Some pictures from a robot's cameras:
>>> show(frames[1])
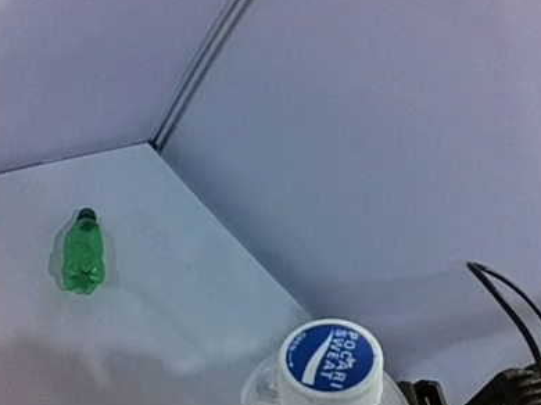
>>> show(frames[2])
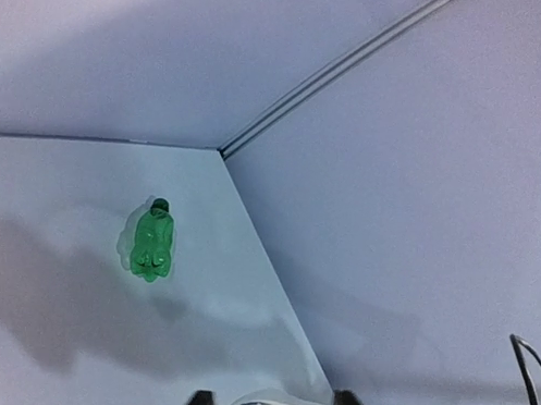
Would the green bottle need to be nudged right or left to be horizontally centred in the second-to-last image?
right

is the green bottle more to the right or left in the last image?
left

